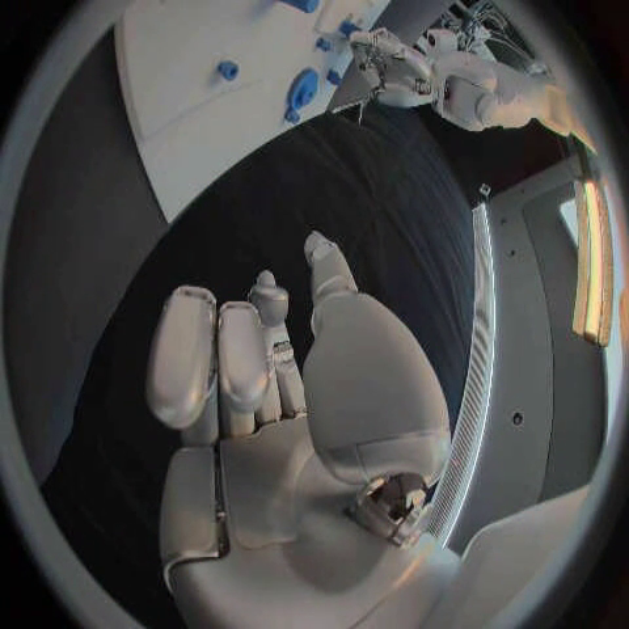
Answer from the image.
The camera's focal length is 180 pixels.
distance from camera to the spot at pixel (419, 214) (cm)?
approx. 109.2 cm

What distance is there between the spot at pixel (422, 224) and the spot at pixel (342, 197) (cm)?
approx. 75.5 cm

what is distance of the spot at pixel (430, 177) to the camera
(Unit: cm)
approx. 135.1 cm

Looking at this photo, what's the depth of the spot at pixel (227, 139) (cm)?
approx. 16.6 cm

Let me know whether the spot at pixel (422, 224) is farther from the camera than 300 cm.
no

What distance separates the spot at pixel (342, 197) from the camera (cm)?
approx. 75.7 cm

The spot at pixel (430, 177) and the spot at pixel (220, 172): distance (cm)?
approx. 203.1 cm

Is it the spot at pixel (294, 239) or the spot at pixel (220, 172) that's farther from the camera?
the spot at pixel (294, 239)

